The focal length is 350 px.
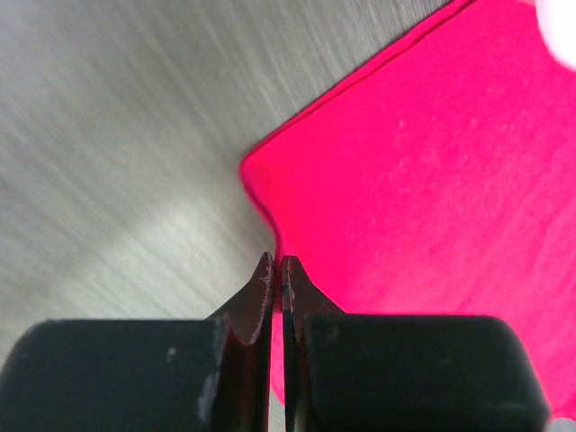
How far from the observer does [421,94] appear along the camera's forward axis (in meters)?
0.217

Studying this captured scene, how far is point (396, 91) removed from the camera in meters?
0.211

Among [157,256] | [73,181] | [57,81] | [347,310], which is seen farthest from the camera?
[347,310]

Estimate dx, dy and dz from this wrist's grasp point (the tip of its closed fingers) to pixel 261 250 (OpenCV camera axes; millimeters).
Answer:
(-15, 4, 86)

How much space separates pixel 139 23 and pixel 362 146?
13.7 cm

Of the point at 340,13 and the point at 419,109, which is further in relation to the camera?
the point at 419,109

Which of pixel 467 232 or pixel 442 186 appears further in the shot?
pixel 467 232

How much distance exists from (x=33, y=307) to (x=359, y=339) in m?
0.237

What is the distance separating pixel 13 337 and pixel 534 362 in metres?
0.538

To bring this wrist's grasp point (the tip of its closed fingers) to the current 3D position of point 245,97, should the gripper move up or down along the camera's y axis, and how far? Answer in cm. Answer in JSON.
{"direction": "up", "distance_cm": 8.2}

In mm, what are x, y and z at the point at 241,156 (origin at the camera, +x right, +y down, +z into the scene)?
(-27, -35, 202)

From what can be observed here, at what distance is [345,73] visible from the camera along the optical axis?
198 millimetres

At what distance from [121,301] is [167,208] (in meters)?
0.071

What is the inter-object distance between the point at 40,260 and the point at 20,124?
7.5 centimetres

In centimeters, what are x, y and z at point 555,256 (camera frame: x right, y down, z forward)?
(26.4, 3.9, 34.6)

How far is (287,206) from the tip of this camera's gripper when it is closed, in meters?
0.080

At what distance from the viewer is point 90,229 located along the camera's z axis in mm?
195

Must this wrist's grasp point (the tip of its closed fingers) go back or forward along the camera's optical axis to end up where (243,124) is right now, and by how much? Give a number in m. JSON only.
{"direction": "forward", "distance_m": 0.044}

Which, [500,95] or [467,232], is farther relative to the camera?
[467,232]

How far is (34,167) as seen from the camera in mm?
172

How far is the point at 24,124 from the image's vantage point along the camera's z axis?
0.163 meters

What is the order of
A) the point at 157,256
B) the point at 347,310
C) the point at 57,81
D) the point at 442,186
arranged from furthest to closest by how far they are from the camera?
1. the point at 347,310
2. the point at 442,186
3. the point at 157,256
4. the point at 57,81

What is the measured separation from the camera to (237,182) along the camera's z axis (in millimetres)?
208

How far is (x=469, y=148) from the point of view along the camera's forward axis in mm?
248

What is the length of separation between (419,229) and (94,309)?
232 mm

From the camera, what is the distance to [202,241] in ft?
0.719

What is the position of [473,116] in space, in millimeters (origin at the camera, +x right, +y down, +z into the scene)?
(125, -68, 236)
